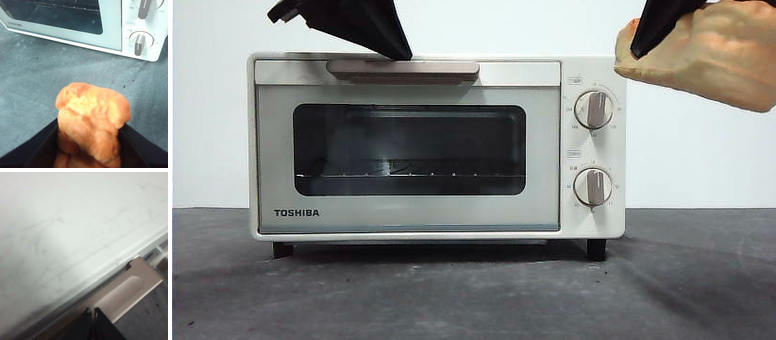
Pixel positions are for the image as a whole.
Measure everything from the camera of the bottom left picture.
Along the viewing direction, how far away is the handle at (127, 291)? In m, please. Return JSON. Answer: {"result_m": 0.140}
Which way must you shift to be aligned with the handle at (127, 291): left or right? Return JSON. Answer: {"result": "right"}
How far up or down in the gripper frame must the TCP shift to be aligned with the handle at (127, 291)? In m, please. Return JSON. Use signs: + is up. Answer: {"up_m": 0.006}
